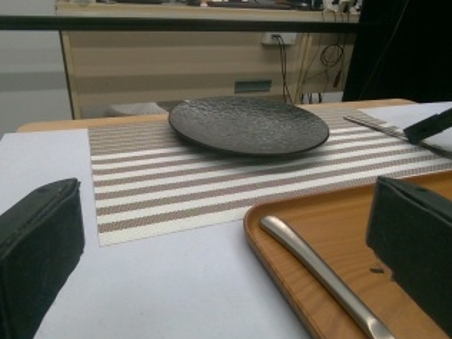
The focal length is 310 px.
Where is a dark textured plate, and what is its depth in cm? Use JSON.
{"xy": [248, 125], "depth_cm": 43.9}
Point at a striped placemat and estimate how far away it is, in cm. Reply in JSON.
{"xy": [173, 186], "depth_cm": 30.1}
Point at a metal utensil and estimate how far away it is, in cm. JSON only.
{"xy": [275, 226], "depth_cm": 24.2}
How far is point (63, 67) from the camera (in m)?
1.283
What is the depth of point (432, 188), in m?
0.313
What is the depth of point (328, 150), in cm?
38.7
